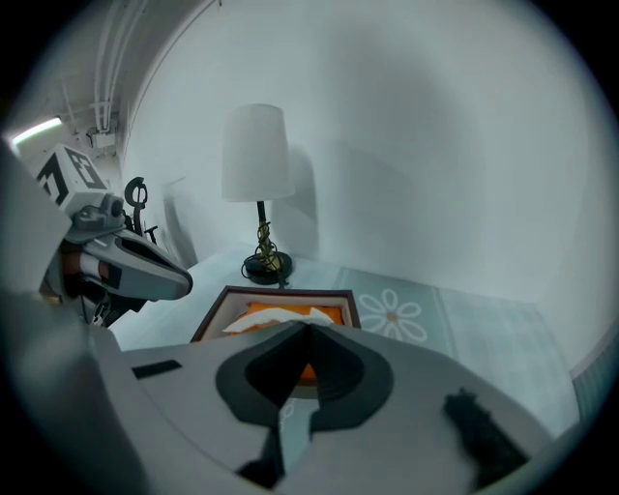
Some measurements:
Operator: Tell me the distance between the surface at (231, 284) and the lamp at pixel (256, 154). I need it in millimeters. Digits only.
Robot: 311
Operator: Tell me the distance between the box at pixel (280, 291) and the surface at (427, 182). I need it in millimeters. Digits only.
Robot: 362
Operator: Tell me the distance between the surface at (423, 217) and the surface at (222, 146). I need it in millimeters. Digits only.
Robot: 450
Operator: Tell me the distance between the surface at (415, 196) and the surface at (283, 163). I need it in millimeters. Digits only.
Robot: 286
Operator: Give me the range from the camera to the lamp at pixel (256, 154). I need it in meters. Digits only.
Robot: 0.216
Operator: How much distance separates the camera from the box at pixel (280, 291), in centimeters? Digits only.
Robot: 21.1
